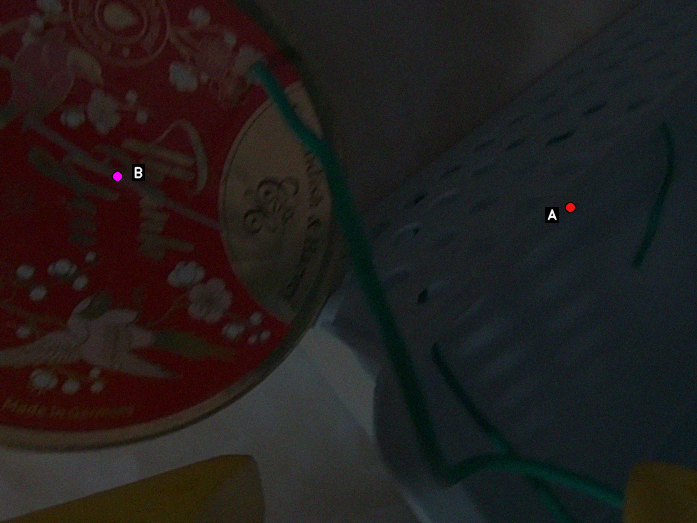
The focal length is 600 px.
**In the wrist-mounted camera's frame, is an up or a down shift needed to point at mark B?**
up

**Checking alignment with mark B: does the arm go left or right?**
left

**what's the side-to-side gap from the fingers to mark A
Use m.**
right: 0.026 meters

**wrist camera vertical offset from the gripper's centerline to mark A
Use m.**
up: 0.030 meters

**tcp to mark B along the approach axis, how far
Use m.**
0.038 meters

